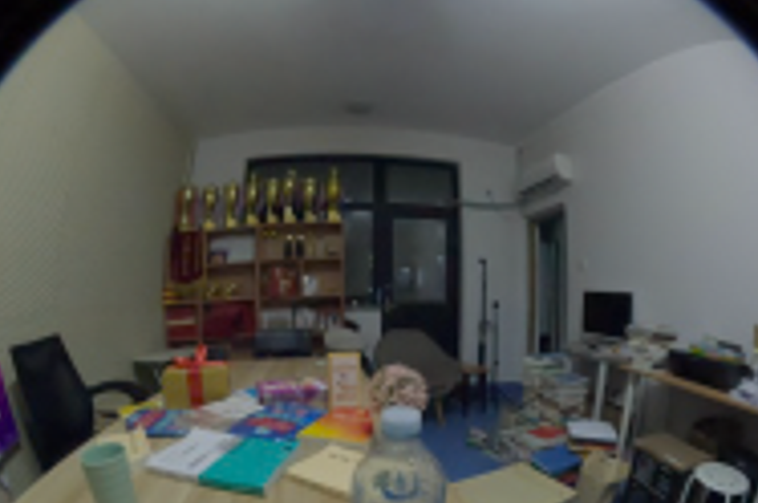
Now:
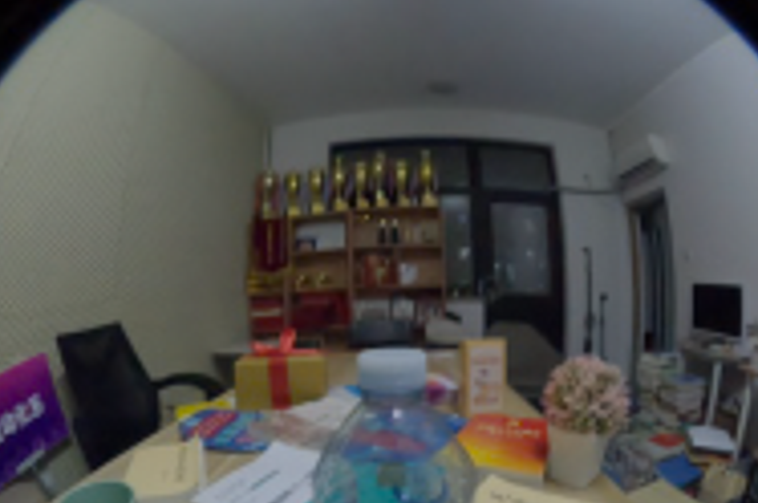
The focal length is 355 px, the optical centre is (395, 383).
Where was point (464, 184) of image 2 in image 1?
[368, 200]
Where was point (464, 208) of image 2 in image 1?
[367, 223]
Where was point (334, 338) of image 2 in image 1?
[240, 346]
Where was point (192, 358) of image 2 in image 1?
[116, 367]
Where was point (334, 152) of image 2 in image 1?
[250, 167]
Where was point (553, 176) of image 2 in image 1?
[456, 191]
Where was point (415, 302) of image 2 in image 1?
[316, 311]
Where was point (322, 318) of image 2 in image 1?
[230, 327]
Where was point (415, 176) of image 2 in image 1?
[322, 193]
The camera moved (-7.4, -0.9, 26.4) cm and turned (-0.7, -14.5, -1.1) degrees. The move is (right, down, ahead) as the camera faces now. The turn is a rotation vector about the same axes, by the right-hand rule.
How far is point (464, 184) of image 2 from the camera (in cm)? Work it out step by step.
Same point in image 1: (368, 200)
Lens distortion: too large to triangulate
Depth ≈ 309.5 cm
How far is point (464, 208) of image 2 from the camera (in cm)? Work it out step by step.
Same point in image 1: (367, 223)
Lens distortion: too large to triangulate
Depth ≈ 315.6 cm
